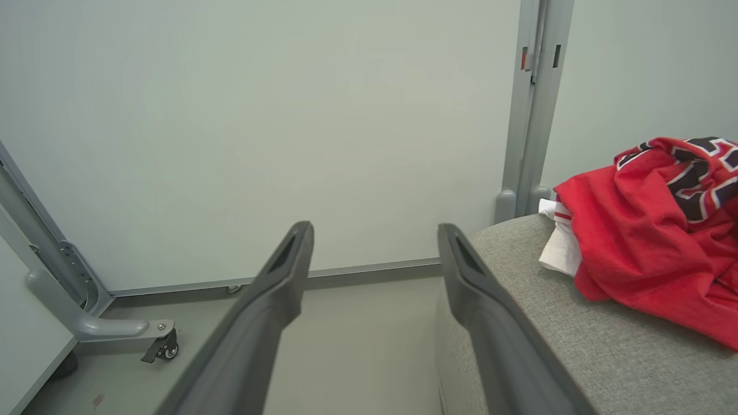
What's farther from the viewpoint: point column 626, row 390 or point column 71, row 358?
point column 71, row 358
Which sits closer to the camera, point column 266, row 116 or point column 659, row 291, in this frame?
point column 659, row 291
How far off is point column 73, row 80 from whoever took this picture?
around 19.7 in
Along the viewing direction, how far away is point column 509, row 155?
around 24.0 in
Give me the range from the camera to point column 46, row 74.
around 19.4 in
Can you estimate how far point column 509, row 155 is from point column 266, row 116?
around 18.3 in
